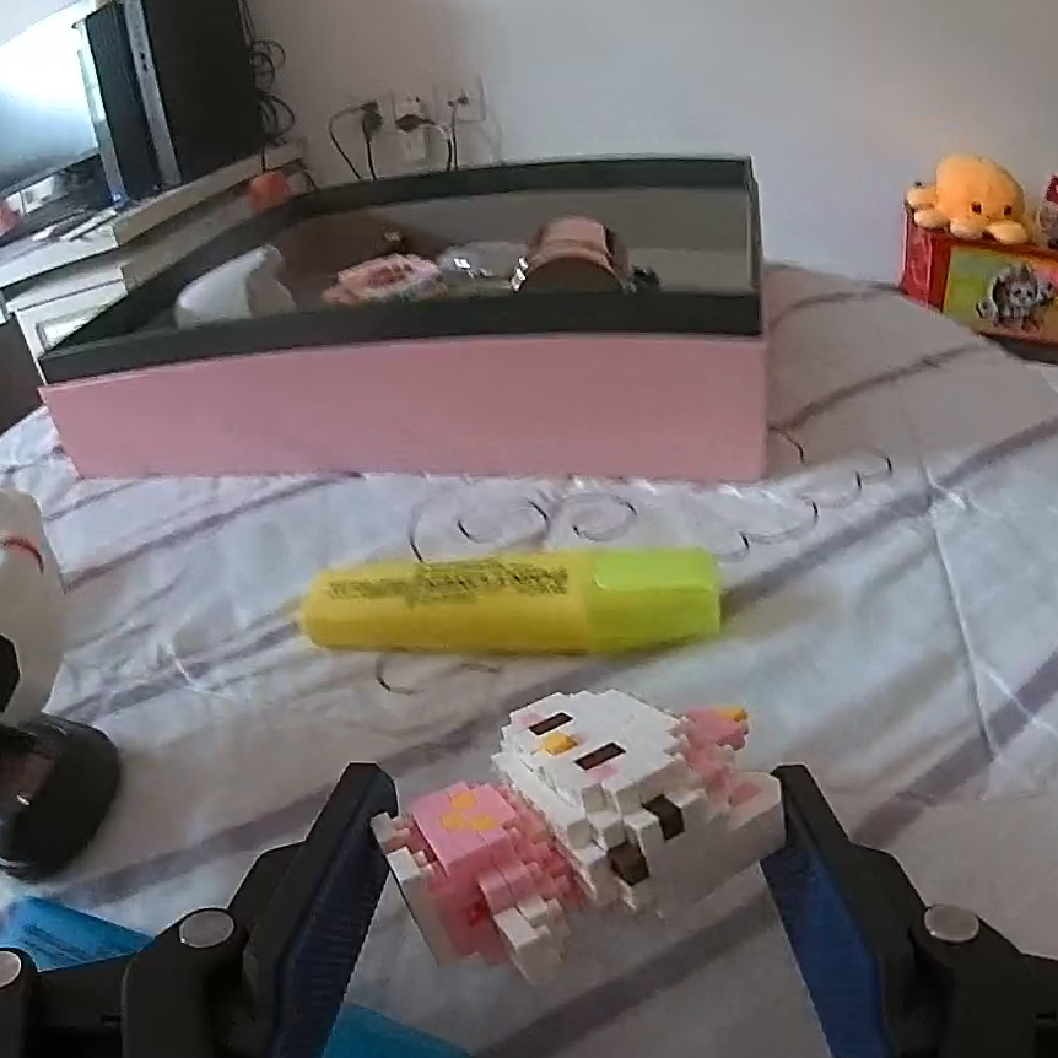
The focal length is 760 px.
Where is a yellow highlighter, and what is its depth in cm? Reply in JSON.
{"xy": [651, 594], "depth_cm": 16.7}
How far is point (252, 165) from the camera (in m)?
1.084
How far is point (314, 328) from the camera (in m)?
0.214
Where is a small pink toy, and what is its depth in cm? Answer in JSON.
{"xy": [617, 804], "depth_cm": 9.0}
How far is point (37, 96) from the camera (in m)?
1.012
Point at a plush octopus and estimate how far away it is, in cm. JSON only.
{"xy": [971, 195], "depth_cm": 88.0}
